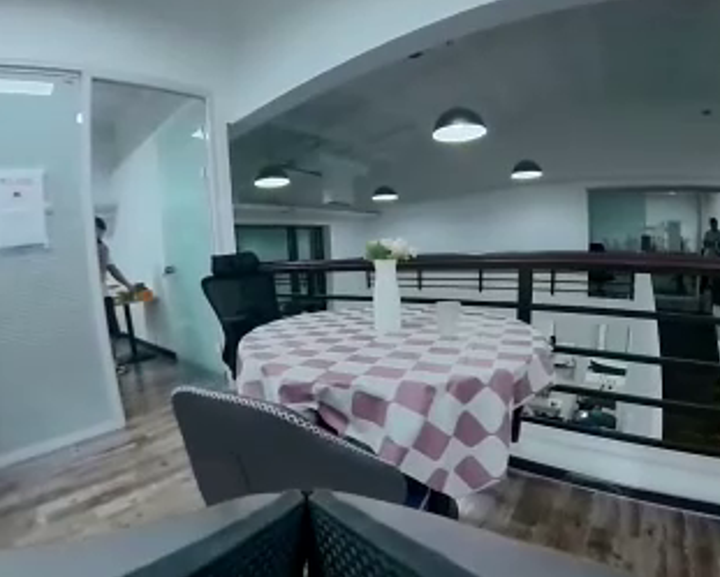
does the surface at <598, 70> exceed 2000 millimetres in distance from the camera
Yep.
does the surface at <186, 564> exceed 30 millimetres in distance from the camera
Yep.
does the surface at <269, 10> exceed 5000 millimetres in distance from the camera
Nope.
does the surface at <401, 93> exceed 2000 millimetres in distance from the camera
Yep.
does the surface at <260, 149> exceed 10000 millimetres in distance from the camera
Nope.
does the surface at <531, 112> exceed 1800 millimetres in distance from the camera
Yep.
